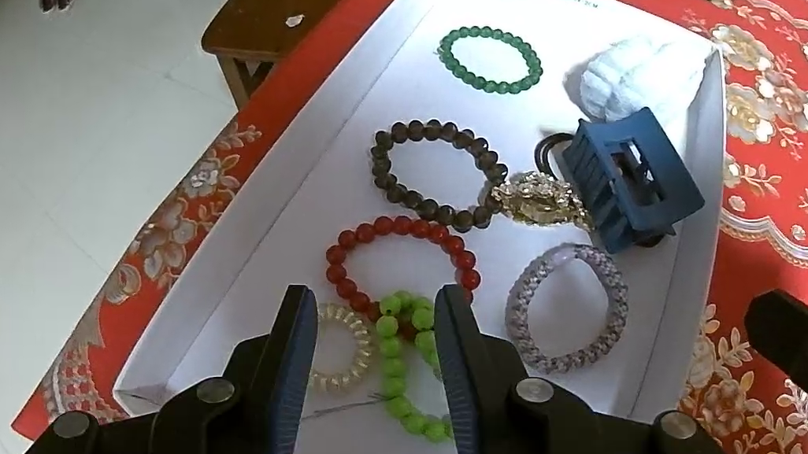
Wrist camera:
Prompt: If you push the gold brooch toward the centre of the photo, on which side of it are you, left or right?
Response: right

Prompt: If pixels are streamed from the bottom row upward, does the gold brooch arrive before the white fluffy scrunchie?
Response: yes

